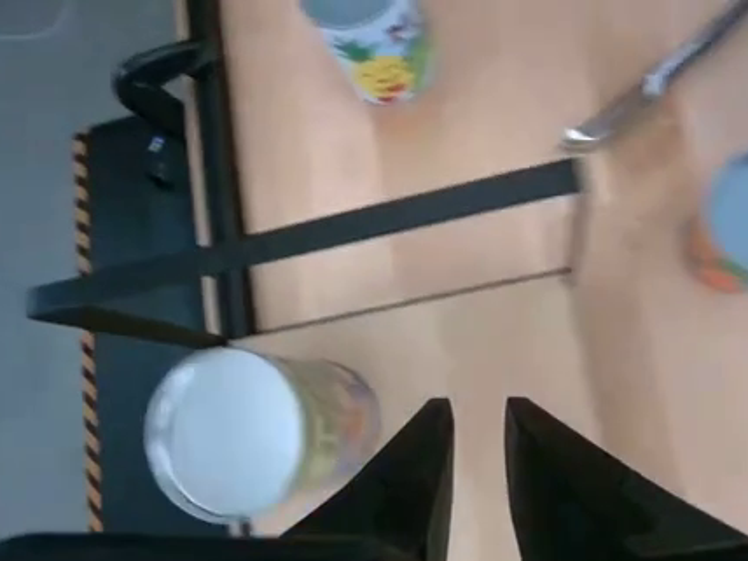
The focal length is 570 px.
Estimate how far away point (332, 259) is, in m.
0.37
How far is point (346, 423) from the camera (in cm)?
25.9
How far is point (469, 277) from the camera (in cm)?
35.1
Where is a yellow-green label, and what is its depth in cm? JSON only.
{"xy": [327, 425], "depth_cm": 23.8}
